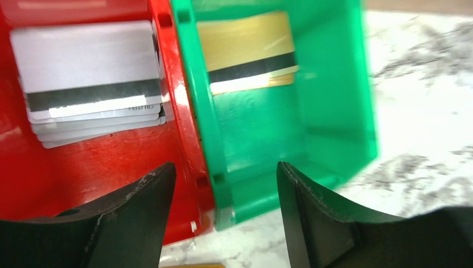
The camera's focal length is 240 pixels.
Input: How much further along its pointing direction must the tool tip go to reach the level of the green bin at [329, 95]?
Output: 6.8 centimetres.
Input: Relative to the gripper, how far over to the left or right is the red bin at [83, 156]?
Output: Left 11.4 centimetres.
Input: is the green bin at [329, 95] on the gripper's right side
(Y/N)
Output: Y.
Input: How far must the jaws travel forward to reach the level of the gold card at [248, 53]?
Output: 11.0 centimetres.
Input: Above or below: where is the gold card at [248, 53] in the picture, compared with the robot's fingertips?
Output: Above.
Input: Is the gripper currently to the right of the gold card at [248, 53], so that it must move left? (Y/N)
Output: N.
